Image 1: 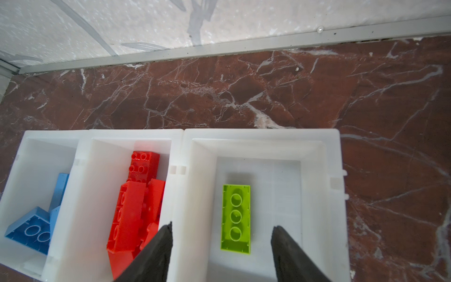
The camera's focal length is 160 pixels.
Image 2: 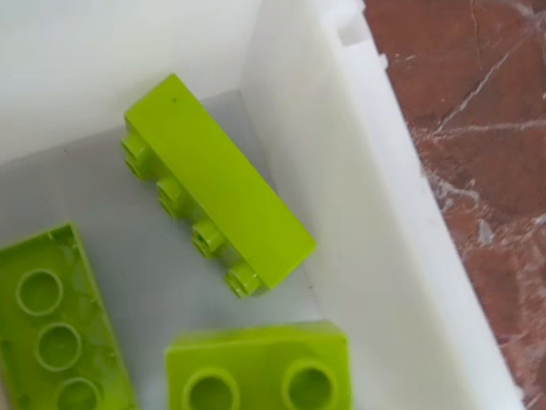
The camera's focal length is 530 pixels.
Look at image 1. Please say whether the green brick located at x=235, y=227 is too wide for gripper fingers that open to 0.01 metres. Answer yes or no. yes
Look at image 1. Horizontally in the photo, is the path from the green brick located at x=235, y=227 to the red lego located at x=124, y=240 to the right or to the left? left
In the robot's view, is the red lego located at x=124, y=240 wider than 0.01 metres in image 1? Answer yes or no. yes
